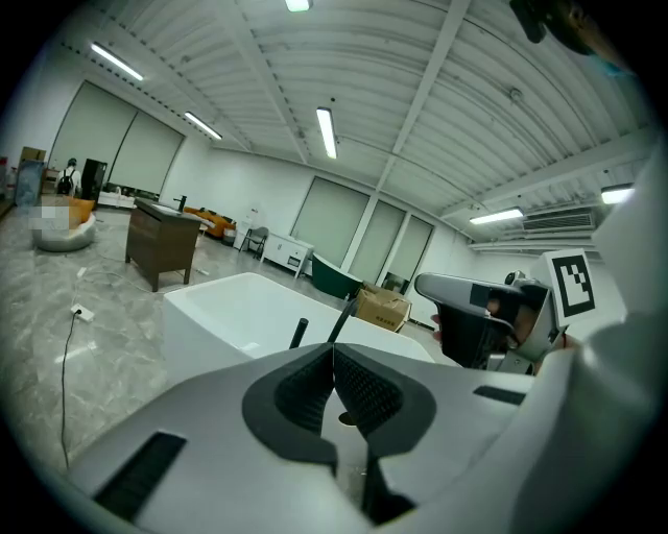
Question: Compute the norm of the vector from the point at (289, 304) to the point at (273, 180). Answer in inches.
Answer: 161.7 in

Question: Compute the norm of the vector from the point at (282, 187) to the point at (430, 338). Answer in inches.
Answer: 210.2 in

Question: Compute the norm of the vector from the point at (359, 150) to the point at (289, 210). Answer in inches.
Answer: 89.5 in

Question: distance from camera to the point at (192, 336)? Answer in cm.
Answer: 46.9 cm

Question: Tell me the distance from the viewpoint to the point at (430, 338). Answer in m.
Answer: 3.106 m

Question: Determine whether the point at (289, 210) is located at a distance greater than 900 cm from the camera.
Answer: No

